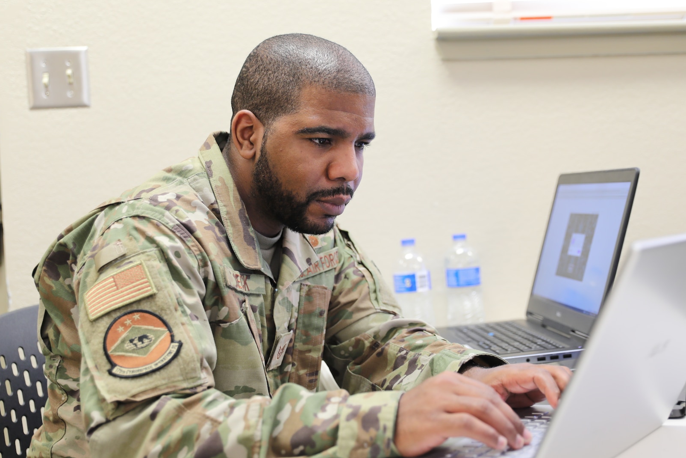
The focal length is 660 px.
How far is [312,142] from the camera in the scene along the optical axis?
3.43ft

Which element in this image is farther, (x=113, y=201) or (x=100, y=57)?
(x=100, y=57)

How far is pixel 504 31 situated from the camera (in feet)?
5.77

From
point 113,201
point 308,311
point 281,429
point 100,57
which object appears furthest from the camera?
point 100,57

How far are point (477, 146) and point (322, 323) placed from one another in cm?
86

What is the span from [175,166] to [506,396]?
630 mm

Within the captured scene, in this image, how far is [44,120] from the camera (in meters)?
1.70

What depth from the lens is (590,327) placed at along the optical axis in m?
1.34

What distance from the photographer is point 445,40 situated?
69.6 inches

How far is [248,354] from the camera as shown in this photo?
3.15 ft

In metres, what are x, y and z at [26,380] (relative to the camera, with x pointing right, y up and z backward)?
(-0.53, -0.25, -1.12)

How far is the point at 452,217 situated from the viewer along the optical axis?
5.92 ft

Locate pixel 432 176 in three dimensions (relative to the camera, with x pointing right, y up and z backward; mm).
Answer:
(243, 143, -1791)

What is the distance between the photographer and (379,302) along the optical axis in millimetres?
1253

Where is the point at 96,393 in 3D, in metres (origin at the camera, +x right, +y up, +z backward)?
(-0.27, -0.18, -0.73)

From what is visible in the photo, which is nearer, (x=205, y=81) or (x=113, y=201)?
(x=113, y=201)

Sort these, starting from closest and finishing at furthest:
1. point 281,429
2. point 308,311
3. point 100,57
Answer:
point 281,429, point 308,311, point 100,57

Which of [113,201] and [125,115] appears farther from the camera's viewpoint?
[125,115]

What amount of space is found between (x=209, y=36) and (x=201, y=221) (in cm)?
91

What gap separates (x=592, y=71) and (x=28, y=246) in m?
1.57

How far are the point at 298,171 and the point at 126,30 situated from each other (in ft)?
3.01

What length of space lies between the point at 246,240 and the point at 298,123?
7.9 inches

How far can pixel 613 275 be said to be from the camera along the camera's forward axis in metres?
1.34
